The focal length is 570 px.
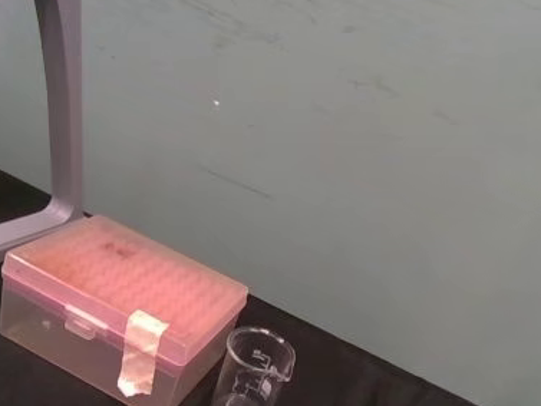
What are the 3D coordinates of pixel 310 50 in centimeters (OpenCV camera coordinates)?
(4.7, -17.4, 66.4)

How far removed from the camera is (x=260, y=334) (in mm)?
321

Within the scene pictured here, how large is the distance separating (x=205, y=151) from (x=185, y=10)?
17.1 centimetres

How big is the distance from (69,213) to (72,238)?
10.5 cm

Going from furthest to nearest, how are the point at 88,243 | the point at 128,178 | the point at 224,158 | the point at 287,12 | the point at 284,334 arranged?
the point at 128,178, the point at 224,158, the point at 287,12, the point at 284,334, the point at 88,243

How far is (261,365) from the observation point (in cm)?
32.7

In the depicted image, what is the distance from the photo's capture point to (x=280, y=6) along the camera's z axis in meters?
0.664

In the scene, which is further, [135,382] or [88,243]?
[88,243]

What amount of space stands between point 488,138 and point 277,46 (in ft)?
0.861

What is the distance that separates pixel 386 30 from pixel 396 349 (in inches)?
15.43

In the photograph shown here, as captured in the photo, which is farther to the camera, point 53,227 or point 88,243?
point 53,227

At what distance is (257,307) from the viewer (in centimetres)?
43.1

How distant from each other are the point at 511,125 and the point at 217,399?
0.457m

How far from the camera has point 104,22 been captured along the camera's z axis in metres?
0.750

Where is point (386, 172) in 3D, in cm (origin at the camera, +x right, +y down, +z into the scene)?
(13.7, -3.5, 66.7)

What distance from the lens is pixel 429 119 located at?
2.081 feet

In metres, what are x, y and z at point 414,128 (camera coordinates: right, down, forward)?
(0.163, -0.084, 0.643)

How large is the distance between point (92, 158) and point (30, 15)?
7.84 inches

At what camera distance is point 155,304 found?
0.311 metres

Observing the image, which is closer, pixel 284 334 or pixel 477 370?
pixel 284 334

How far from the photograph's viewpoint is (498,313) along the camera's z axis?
0.660 m

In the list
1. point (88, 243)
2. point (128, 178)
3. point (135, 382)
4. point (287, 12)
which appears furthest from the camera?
point (128, 178)

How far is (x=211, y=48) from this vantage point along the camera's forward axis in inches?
27.80
